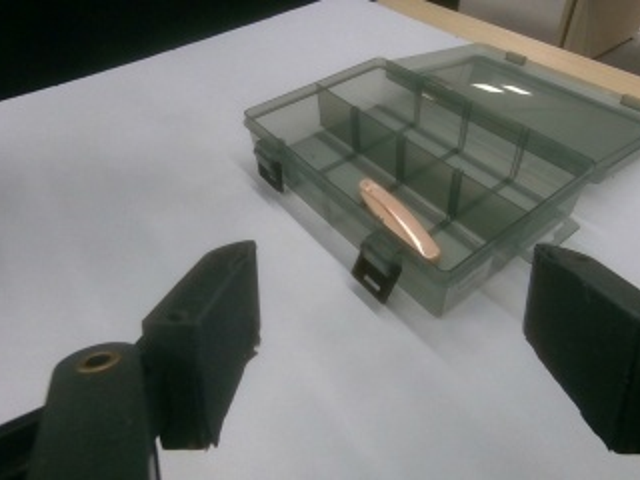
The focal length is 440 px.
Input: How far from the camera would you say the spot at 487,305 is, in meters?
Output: Approx. 0.231 m
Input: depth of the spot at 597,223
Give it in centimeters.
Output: Approx. 26.2 cm
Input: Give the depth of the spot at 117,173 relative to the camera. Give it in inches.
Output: Approx. 13.7 in
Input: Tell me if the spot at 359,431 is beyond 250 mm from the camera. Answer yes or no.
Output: No
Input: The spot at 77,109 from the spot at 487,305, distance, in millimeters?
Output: Approx. 402 mm
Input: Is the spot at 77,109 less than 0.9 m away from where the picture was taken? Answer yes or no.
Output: Yes
